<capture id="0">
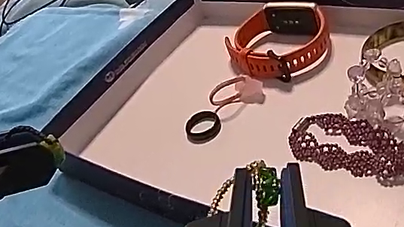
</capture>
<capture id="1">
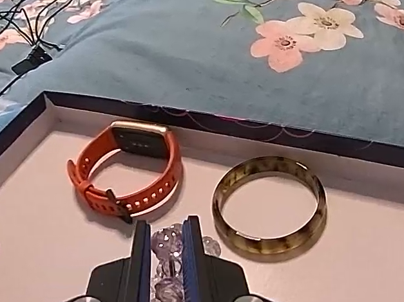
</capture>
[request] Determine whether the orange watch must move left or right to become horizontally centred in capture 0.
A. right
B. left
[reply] B. left
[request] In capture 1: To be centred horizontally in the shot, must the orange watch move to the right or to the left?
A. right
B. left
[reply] A. right
